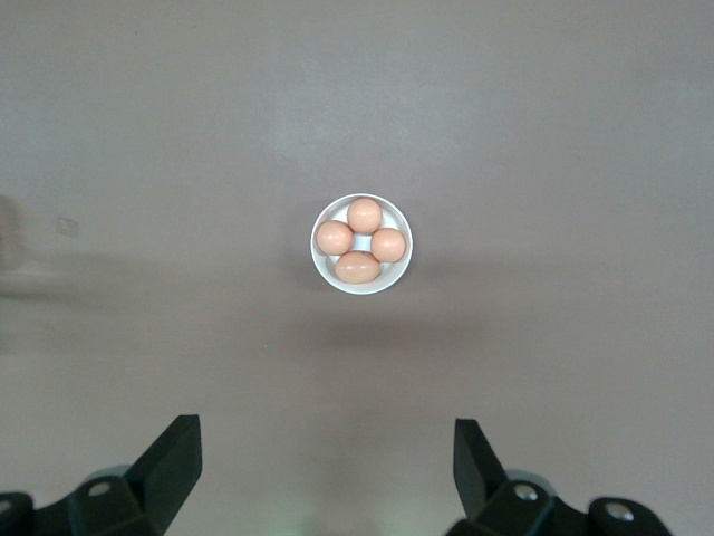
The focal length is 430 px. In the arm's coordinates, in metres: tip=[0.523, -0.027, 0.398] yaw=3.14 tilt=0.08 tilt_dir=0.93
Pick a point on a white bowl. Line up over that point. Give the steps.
White bowl: at (393, 218)
Going straight down, the gripper lands at: (362, 265)
Offset right in the image ~ 0.037 m
Offset up in the image ~ 0.055 m
Image right, in the arm's axes = (cos(yaw), sin(yaw)) = (cos(3.14), sin(3.14)) = (-1.000, 0.002)
Image up, in the arm's axes = (-sin(yaw), cos(yaw)) = (-0.002, -1.000)
Move = offset right * image right + offset up * image up = 0.037 * (-1.000, 0.002) + 0.055 * (-0.002, -1.000) = (-0.037, -0.055) m
New position = tip + move = (0.523, -0.027) + (-0.037, -0.055) = (0.486, -0.082) m
Distance to move = sqrt((-0.037)**2 + (-0.055)**2) = 0.066 m
Lined up to begin with (within 0.02 m)? 0.066 >= 0.02, so no
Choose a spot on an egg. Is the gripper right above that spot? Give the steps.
Egg: at (365, 211)
Going straight down, the gripper lands at: (362, 265)
Offset right in the image ~ 0.004 m
Offset up in the image ~ 0.065 m
Image right, in the arm's axes = (cos(yaw), sin(yaw)) = (cos(3.14), sin(3.14)) = (-1.000, 0.002)
Image up, in the arm's axes = (-sin(yaw), cos(yaw)) = (-0.002, -1.000)
Move = offset right * image right + offset up * image up = 0.004 * (-1.000, 0.002) + 0.065 * (-0.002, -1.000) = (-0.004, -0.065) m
New position = tip + move = (0.523, -0.027) + (-0.004, -0.065) = (0.519, -0.092) m
Distance to move = sqrt((-0.004)**2 + (-0.065)**2) = 0.065 m
Lined up (within 0.02 m)? 0.065 >= 0.02, so no
